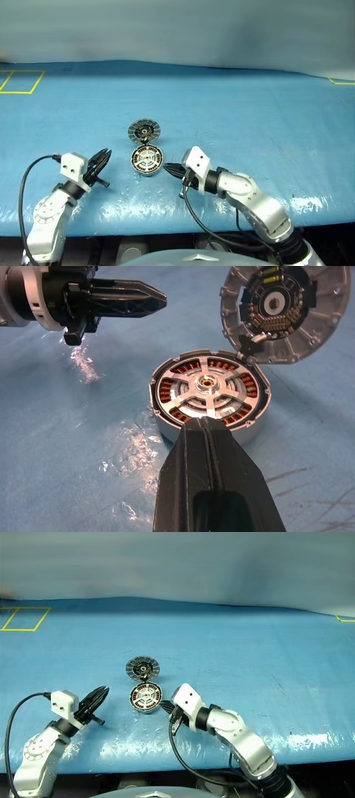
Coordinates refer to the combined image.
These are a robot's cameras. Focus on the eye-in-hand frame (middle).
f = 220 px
Of the two, point (103, 283) and the spoked rotor at (192, 389), the farther is point (103, 283).
In terms of distance to the camera, between point (305, 509) and point (100, 400) the larger belongs to point (100, 400).
Of point (15, 310) and point (330, 497), nearest the camera position is point (330, 497).
Seen from the camera, point (274, 491) lies at a depth of 0.147m.
